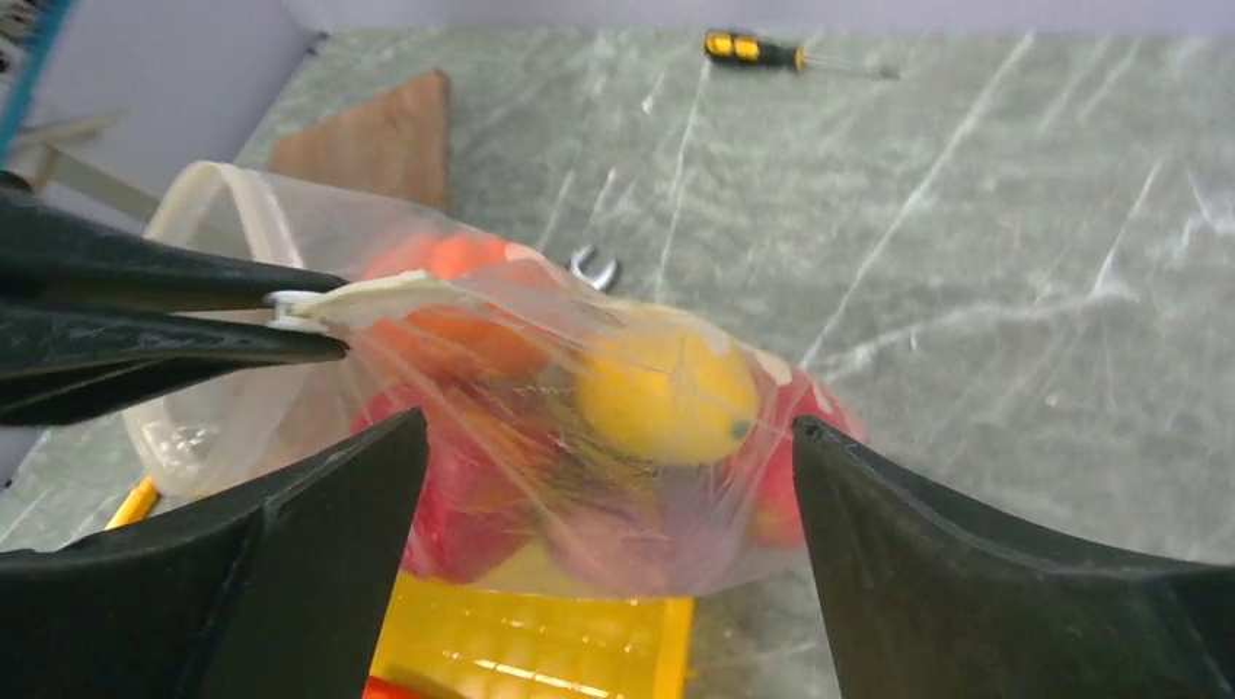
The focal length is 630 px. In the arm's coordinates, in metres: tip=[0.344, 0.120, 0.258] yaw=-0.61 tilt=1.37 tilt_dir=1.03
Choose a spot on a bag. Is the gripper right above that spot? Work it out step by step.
Bag: pixel (606, 491)
Where the gripper would land: (698, 508)
Gap right in the picture ≈ -0.027 m
Gap up in the picture ≈ 0.003 m
Picture right, in the arm's axes = (cos(yaw), sin(yaw)) = (cos(-0.61), sin(-0.61)) = (0.820, -0.573)
Picture up, in the arm's axes = (-sin(yaw), cos(yaw)) = (0.573, 0.820)
Move = gap right * picture right + gap up * picture up = -0.027 * (0.820, -0.573) + 0.003 * (0.573, 0.820) = (-0.020, 0.018) m
Goal = tip + move = (0.344, 0.120) + (-0.020, 0.018) = (0.324, 0.138) m
Length of the move = sqrt((-0.020)^2 + 0.018^2) = 0.027 m
Lined up (within 0.02 m)? 0.027 >= 0.02, so no
